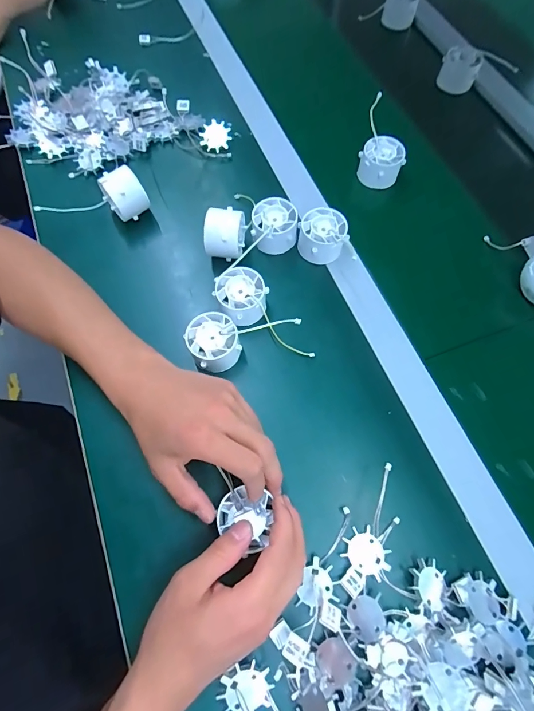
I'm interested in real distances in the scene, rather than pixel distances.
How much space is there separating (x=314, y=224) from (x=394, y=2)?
47.8 cm

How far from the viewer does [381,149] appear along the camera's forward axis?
17.65 inches

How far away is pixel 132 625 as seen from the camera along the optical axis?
27.8 centimetres

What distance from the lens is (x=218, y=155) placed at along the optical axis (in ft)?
1.550

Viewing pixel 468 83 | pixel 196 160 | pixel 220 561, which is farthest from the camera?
pixel 468 83

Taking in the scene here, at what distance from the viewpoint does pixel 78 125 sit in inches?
18.60

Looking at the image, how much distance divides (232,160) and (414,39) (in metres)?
0.421

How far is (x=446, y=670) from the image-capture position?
0.822 feet

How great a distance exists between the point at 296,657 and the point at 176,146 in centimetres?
55.6

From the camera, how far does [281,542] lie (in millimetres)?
261

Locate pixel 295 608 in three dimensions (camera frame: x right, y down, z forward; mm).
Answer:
(23, 201, 293)

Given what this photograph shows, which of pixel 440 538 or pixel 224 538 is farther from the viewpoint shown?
pixel 440 538

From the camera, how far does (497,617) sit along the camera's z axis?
0.932 feet

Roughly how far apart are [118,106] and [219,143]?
14.0 centimetres

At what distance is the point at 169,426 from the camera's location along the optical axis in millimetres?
273

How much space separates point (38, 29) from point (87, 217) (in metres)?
0.354

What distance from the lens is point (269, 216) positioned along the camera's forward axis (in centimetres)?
40.2

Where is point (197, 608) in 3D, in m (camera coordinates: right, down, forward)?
(-0.045, 0.163, 0.238)

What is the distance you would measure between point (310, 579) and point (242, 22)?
41.20 inches

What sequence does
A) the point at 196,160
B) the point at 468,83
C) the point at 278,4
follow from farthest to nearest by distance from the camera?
the point at 278,4
the point at 468,83
the point at 196,160

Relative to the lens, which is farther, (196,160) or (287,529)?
(196,160)

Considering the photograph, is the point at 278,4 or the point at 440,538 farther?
the point at 278,4

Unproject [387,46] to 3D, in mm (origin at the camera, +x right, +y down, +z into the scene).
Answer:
(211, -540, 644)
